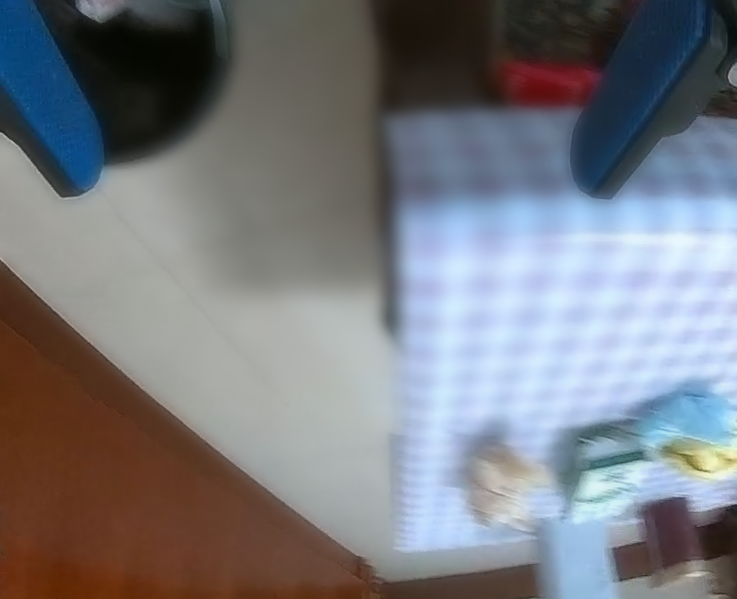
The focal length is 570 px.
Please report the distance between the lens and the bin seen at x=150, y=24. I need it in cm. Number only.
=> 54
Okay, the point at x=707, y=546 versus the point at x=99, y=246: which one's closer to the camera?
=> point at x=99, y=246
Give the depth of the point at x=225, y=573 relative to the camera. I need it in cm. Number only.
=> 125
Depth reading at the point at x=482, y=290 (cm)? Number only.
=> 28
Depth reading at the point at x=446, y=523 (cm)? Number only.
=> 57
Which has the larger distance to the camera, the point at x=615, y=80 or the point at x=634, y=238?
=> point at x=634, y=238
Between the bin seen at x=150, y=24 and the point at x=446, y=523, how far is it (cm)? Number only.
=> 64
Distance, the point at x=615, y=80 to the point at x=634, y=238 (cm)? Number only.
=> 18
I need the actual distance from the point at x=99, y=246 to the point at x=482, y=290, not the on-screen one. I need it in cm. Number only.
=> 75
